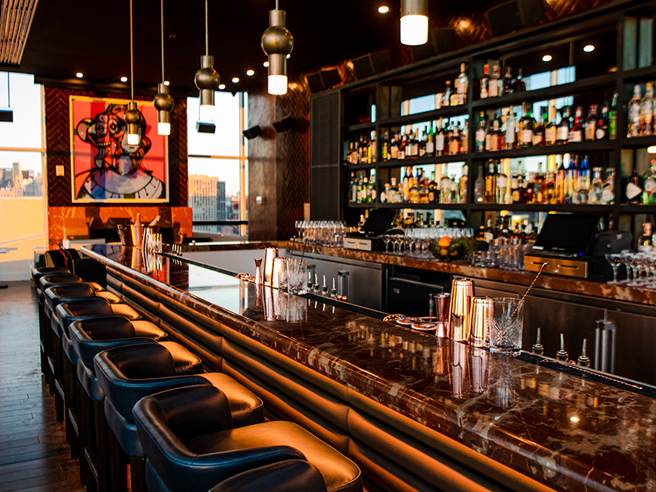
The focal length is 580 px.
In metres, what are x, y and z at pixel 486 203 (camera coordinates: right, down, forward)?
(1.44, -0.39, 5.19)

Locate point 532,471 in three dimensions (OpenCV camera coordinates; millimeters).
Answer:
(396, 437, 1102)

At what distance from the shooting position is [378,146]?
6.56 meters

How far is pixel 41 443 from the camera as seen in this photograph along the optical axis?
12.2ft

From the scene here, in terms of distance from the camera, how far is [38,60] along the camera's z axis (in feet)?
31.8

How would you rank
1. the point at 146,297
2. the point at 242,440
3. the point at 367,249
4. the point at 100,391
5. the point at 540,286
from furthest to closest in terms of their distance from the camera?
the point at 367,249 → the point at 146,297 → the point at 540,286 → the point at 100,391 → the point at 242,440

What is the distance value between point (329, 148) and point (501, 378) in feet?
19.9

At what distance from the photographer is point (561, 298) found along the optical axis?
3682 mm

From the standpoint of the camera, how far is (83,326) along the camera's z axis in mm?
2590

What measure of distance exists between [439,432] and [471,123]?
4246mm

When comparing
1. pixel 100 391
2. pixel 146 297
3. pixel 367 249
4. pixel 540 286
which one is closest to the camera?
pixel 100 391

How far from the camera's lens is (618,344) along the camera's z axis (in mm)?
3319

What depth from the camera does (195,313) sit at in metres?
3.48

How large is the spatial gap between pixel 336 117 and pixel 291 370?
5330 mm

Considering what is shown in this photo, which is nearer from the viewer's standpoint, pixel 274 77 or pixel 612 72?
pixel 274 77

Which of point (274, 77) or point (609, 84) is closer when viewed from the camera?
point (274, 77)

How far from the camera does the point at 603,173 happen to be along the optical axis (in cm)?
439

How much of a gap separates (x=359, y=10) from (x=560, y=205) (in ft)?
11.1

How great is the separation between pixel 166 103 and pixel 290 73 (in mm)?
4846

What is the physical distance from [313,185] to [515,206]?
3515 mm

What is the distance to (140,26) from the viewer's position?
7.37 metres

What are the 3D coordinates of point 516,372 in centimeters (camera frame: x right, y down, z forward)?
(55, 37, 167)

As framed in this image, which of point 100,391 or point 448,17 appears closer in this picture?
point 100,391
